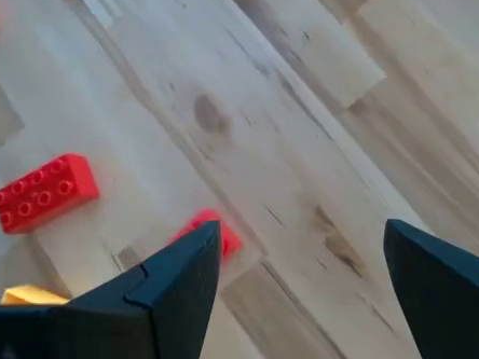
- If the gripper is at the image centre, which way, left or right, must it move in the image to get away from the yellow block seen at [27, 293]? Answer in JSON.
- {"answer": "right"}
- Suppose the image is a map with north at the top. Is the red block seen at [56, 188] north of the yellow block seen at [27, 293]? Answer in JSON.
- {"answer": "yes"}
